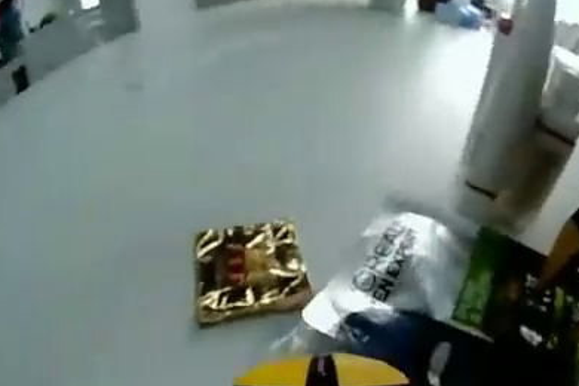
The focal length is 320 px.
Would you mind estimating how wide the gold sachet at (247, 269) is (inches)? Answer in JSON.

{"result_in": 2.4}

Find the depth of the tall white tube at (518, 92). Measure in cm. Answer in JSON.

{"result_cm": 11.8}

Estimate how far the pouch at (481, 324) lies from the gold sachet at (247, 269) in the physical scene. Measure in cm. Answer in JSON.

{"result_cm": 13.0}

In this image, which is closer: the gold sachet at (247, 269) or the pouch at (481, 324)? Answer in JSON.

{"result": "pouch"}

